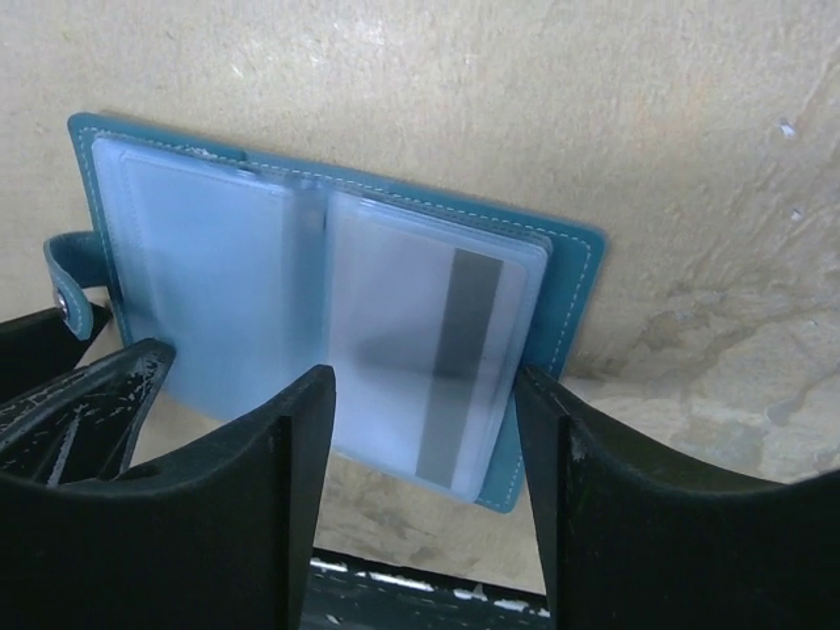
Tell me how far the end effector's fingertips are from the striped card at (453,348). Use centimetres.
1.2 cm
